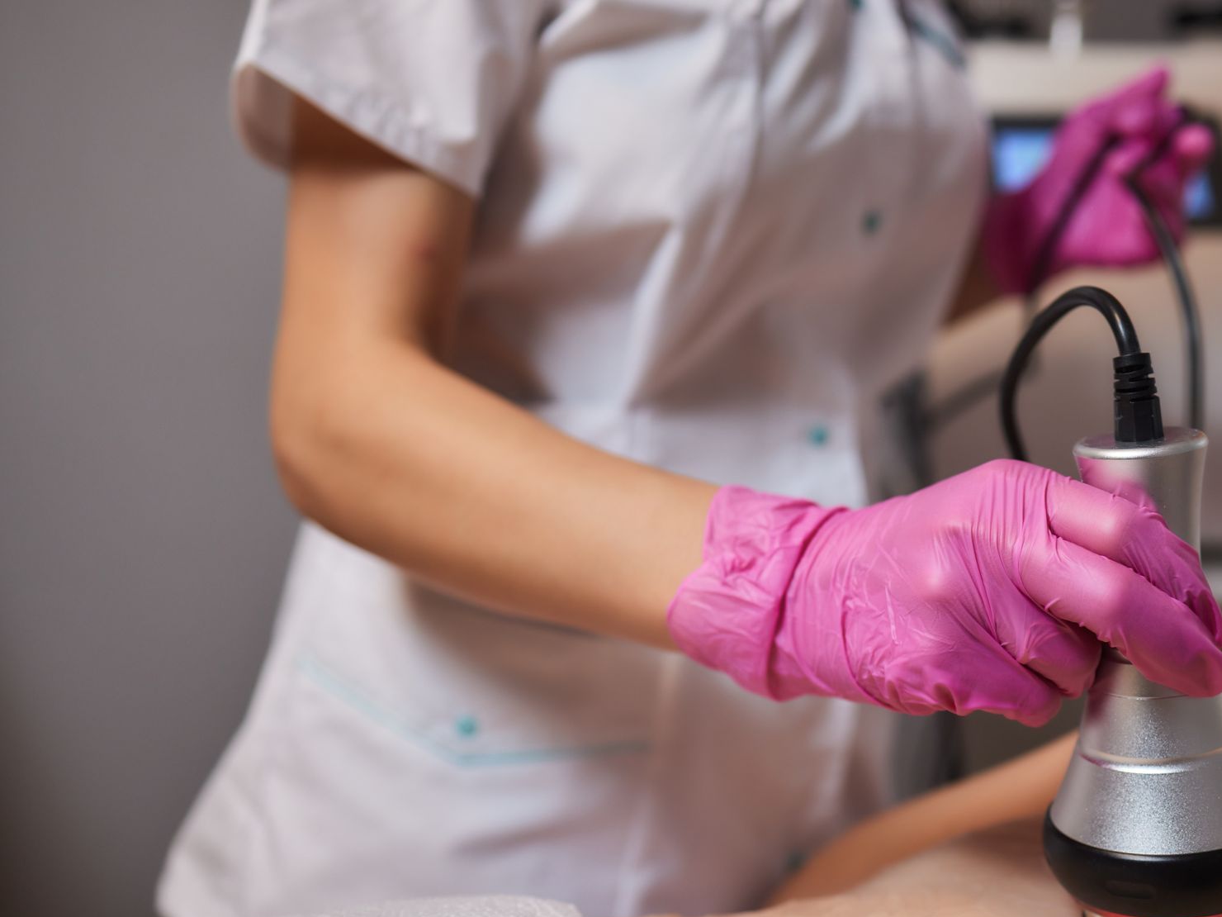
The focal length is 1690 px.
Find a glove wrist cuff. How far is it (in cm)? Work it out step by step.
Pixel: (747, 589)
Endpoints: (736, 681), (760, 492)
Size in pixels = sqrt((760 - 736)^2 + (681 - 492)^2) = 191 px
Real size: about 6.7 cm
Distance from the camera = focal length * real size / size in pixels = 1690 * 6.7 / 191 = 59.3 cm
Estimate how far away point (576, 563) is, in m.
0.616
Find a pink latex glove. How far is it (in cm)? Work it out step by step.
Pixel: (947, 594)
Endpoints: (675, 599), (1213, 603)
Size in pixels = sqrt((1213 - 675)^2 + (603 - 599)^2) = 538 px
Real size: about 17.3 cm
Distance from the camera = focal length * real size / size in pixels = 1690 * 17.3 / 538 = 54.3 cm
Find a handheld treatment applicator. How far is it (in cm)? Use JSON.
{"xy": [1149, 739], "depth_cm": 52.5}
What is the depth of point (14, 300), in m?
0.569
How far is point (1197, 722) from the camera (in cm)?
52.5
